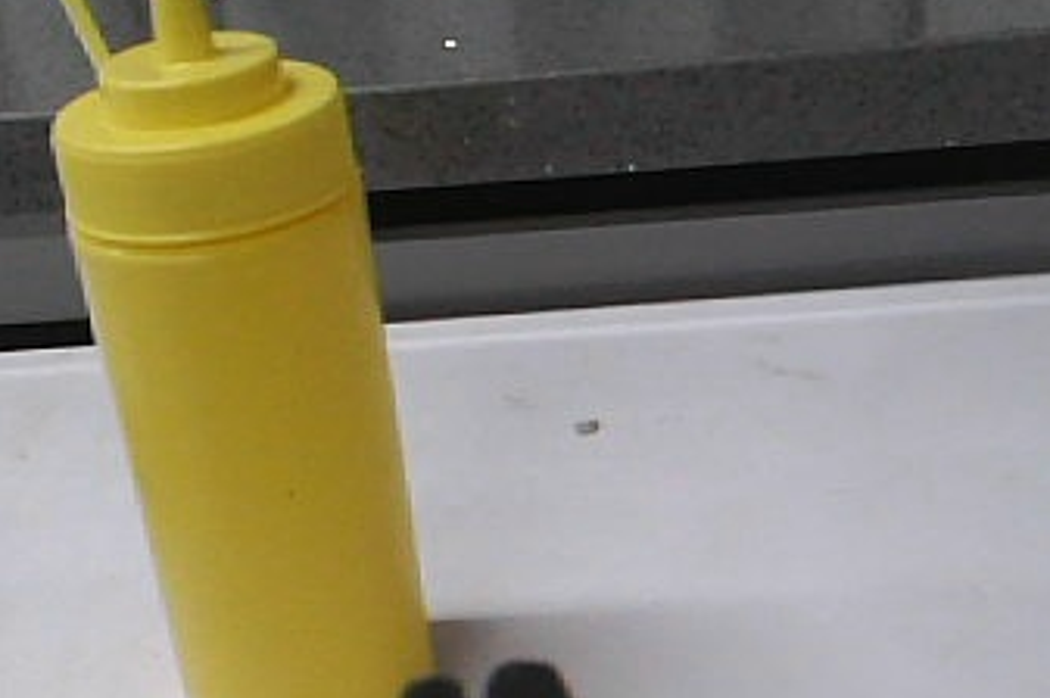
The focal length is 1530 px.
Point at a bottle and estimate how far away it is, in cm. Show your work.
Position in the image: (210, 169)
Endpoints: (95, 324), (371, 261)
Size in the image = √((371 − 95)² + (324 − 261)²) = 283 px
Physical size ≈ 5.9 cm
Distance = focal length × physical size ÷ size in the image = 1530 × 5.9 ÷ 283 = 31.9 cm
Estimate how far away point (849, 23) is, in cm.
57.2
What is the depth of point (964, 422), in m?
0.49
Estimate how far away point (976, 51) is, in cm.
54.2
